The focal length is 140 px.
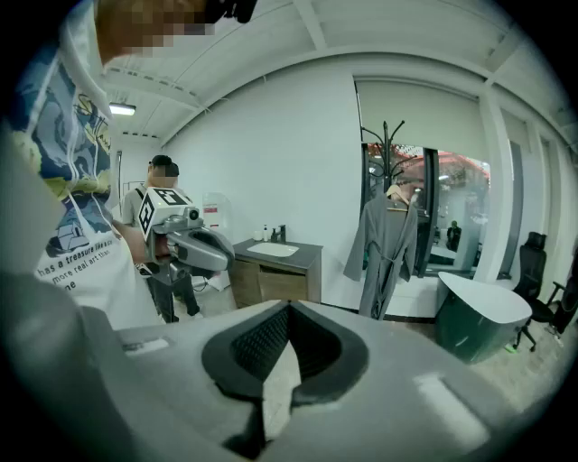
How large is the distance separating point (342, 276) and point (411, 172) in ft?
4.016

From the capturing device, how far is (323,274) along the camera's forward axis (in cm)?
124.4

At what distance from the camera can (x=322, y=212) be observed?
3.790ft

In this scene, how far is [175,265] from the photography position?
0.189 m

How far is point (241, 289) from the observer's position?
3.486 ft

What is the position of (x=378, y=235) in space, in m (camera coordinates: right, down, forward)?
(0.532, 0.029, 0.740)

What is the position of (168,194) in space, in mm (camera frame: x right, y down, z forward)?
(-226, -66, 197)

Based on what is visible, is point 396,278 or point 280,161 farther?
point 280,161

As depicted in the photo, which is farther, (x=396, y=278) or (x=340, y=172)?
(x=340, y=172)

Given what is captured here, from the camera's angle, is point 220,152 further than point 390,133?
Yes

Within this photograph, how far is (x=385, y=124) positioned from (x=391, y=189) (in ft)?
1.522

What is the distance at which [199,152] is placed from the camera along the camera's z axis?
1637 millimetres

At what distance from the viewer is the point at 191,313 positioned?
97.9 cm

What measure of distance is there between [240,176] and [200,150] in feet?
3.287

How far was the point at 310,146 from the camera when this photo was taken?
1.093m

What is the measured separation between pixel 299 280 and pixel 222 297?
1182 millimetres

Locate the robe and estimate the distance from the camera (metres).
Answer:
(386,253), 0.769 metres

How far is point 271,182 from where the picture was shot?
1.287 meters
